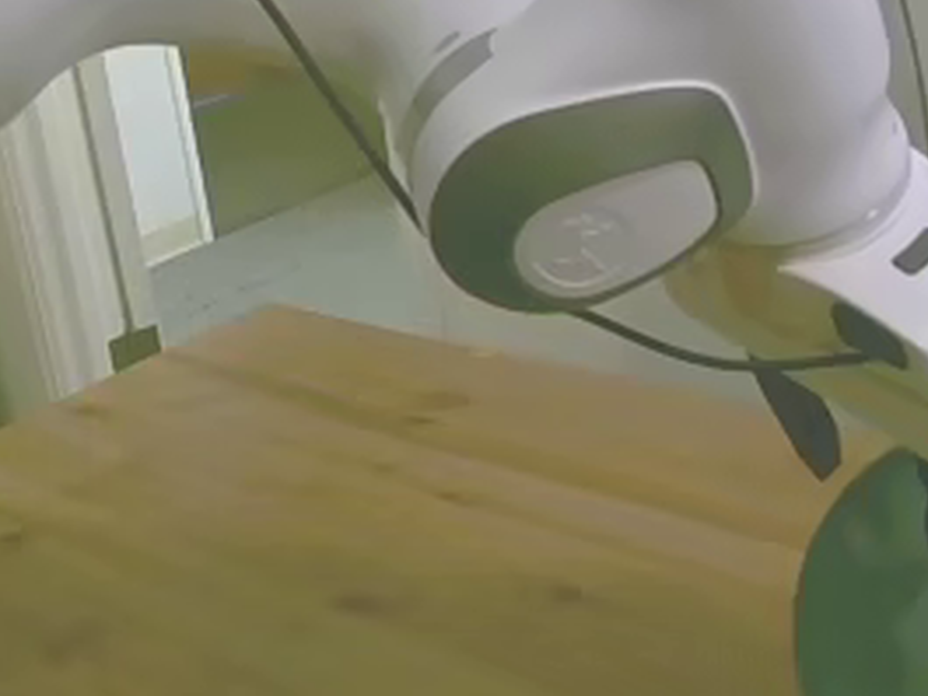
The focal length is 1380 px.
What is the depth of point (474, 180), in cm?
44.6
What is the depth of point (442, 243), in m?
0.463
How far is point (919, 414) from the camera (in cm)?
53.1
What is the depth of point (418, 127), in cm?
48.0
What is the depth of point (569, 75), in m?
0.445
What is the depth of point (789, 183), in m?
0.479
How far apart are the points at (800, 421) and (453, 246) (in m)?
0.270
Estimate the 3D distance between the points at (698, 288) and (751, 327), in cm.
3.2
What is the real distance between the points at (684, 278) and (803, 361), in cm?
7.1
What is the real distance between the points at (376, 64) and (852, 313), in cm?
20.2
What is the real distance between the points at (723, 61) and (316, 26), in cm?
16.5
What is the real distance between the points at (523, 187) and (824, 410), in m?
0.293
